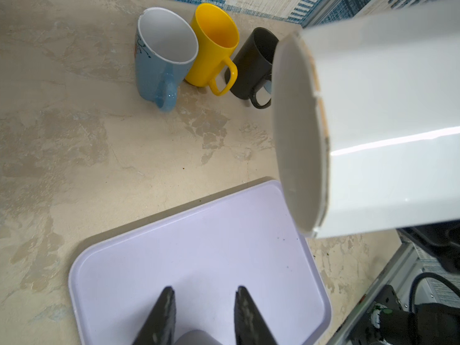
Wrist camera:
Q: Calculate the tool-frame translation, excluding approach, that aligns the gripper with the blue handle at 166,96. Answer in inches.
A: left 2.2 in / up 2.2 in
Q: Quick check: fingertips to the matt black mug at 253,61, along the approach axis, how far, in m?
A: 0.365 m
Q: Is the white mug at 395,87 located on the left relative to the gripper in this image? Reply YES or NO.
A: NO
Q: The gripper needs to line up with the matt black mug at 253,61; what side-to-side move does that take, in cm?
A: right 8.1 cm
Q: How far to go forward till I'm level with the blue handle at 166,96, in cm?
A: 22.7 cm
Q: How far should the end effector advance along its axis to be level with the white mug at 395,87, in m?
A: 0.006 m
